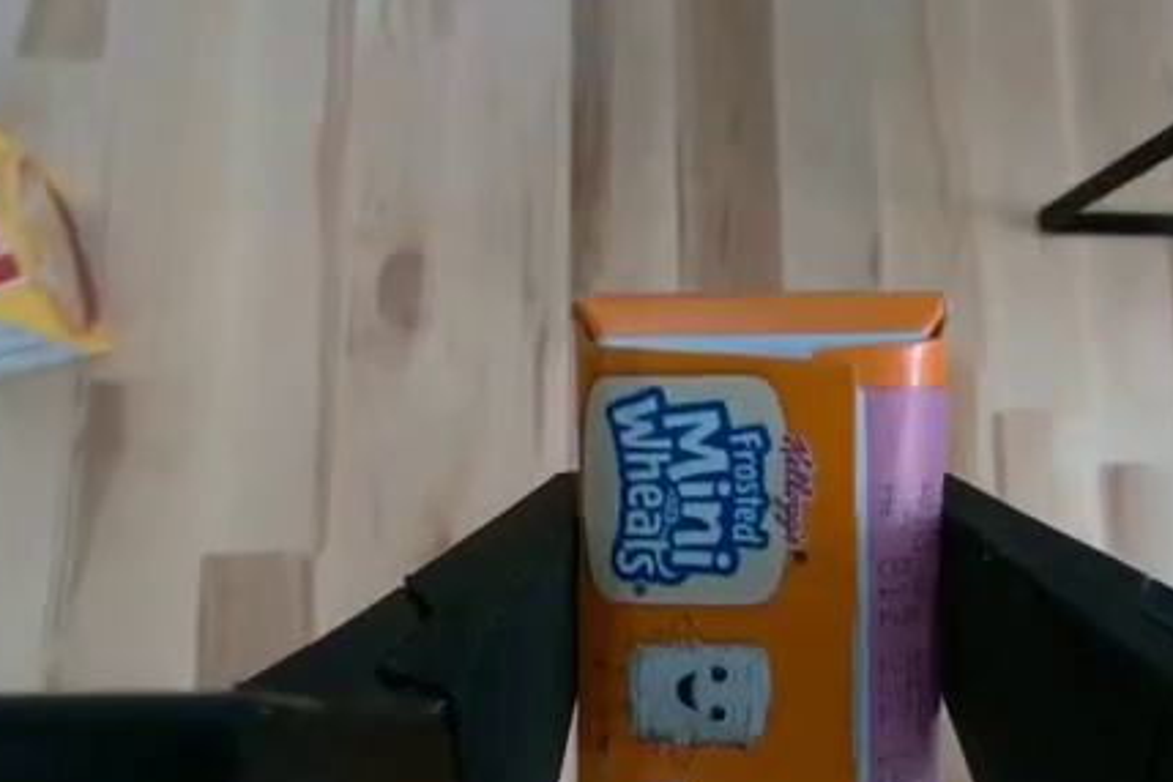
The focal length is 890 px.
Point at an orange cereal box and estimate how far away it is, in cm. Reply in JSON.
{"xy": [764, 406], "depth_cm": 8.7}
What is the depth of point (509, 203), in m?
0.360
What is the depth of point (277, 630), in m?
0.322
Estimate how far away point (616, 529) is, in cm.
8.8
